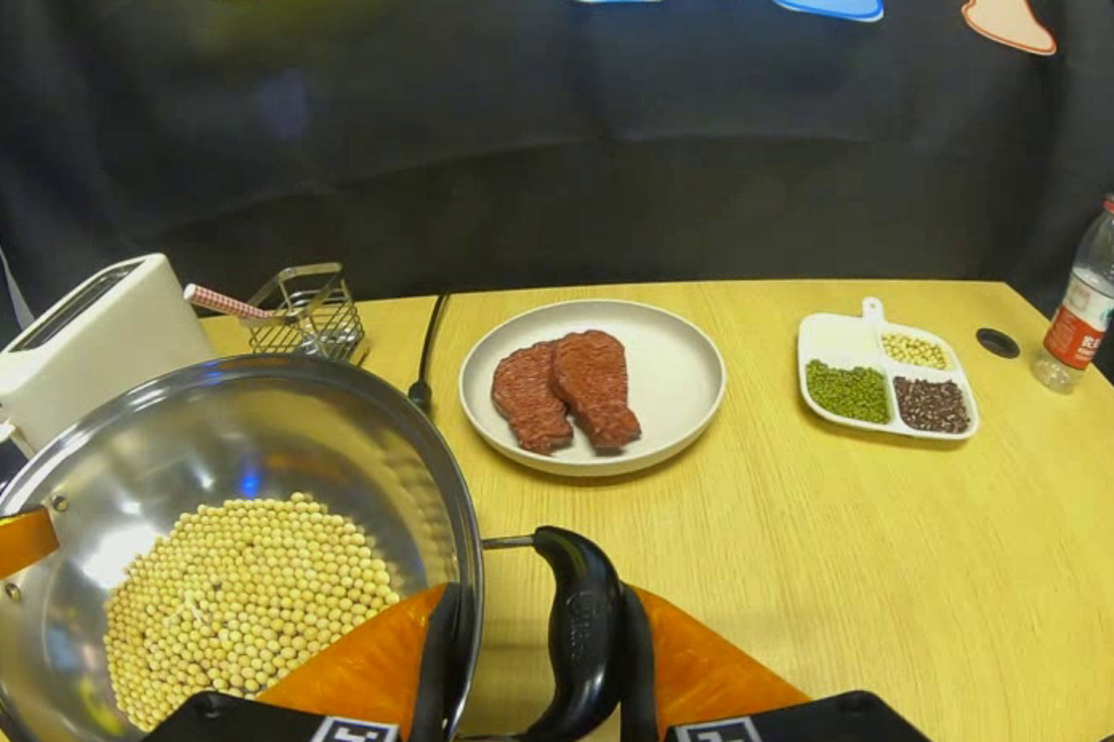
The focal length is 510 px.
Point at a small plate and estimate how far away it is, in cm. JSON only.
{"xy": [675, 359], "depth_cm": 42.8}
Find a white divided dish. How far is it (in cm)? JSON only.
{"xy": [839, 340], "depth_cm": 41.3}
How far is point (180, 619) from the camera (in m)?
0.17
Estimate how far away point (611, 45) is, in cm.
40.7
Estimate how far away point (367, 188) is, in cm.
52.2
